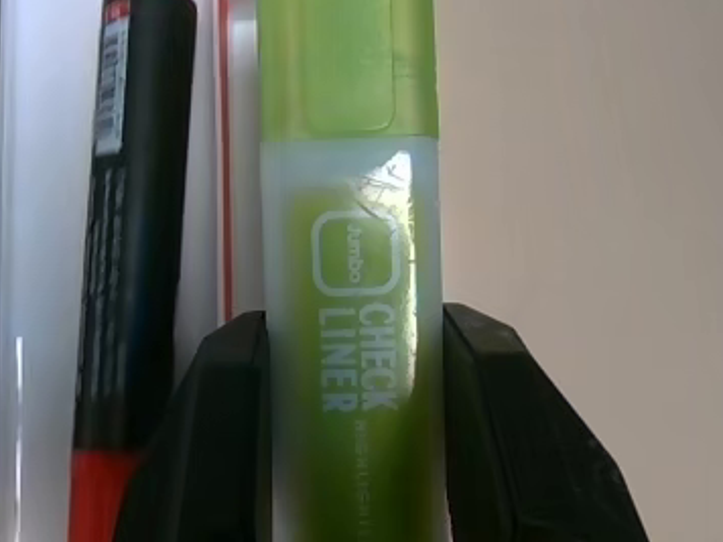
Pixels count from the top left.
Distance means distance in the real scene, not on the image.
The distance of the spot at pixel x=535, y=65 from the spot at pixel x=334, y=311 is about 8.8 cm.
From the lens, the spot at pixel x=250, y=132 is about 16.0 cm away.
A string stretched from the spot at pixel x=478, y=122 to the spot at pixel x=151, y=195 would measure 6.8 cm.
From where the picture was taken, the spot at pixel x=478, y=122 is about 16.8 cm away.
